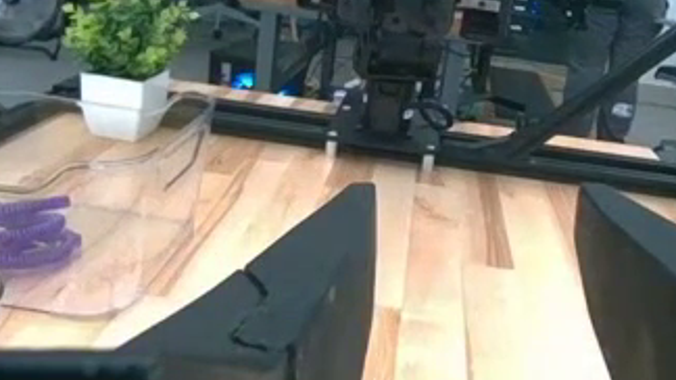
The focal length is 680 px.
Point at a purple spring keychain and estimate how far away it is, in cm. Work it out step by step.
Pixel: (32, 241)
Edge pixels: (25, 200), (35, 269)
Size in the image = sqrt((35 - 25)^2 + (269 - 200)^2) = 70 px
Actual size ≈ 5.0 cm
Depth = focal length * actual size / size in the image = 680 * 5.0 / 70 = 48.6 cm
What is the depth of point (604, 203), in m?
0.097
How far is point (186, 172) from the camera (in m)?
0.495
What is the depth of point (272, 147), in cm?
75.9
